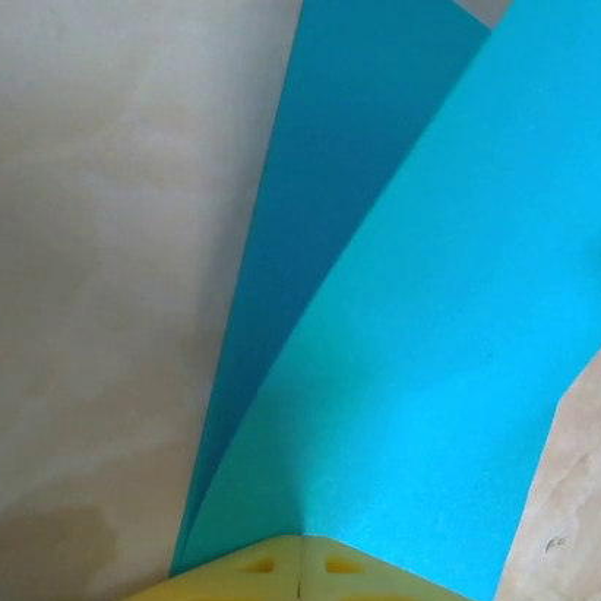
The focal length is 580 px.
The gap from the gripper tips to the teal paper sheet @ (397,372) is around 3.5 centimeters.
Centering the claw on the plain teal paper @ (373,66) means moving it 0.9 centimeters right and 7.3 centimeters up.
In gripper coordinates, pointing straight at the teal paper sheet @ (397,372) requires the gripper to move up.
